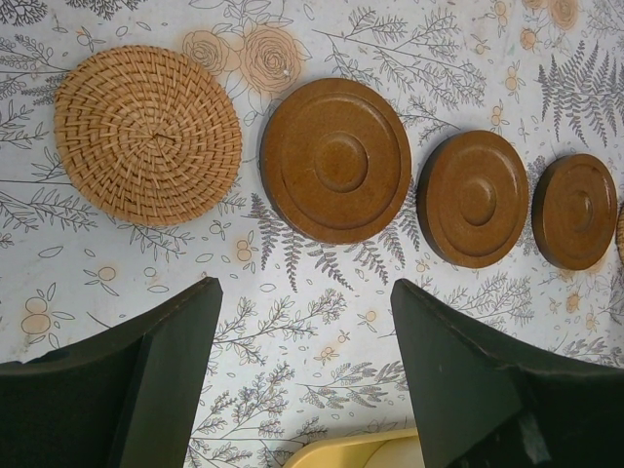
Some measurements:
Q: To back away from the woven coaster at x=148, y=131, should the gripper move toward the right or left side of the image?
A: right
Q: A person stands in front of the camera, facing it. Which of their hands, left or right, is nearer to the woven coaster at x=148, y=131?
A: right
